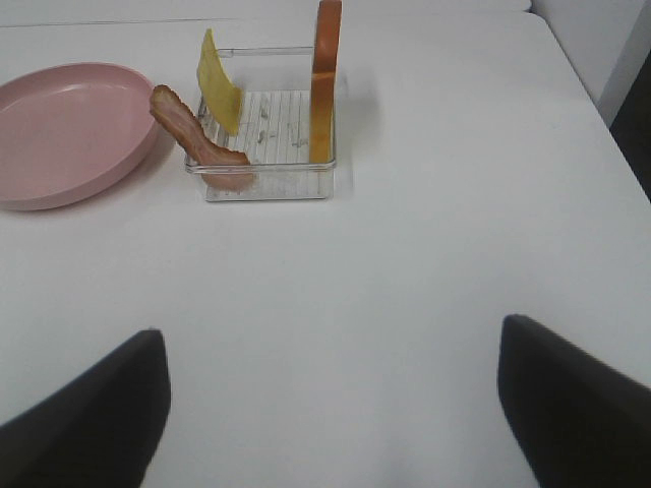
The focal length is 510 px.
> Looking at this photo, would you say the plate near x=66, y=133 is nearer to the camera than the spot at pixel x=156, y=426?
No
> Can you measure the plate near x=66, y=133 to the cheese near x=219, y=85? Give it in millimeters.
169
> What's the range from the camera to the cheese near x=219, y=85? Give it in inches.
20.7
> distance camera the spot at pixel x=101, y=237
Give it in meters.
0.455
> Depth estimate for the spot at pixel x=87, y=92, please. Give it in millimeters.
581
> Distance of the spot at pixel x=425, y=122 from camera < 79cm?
Yes
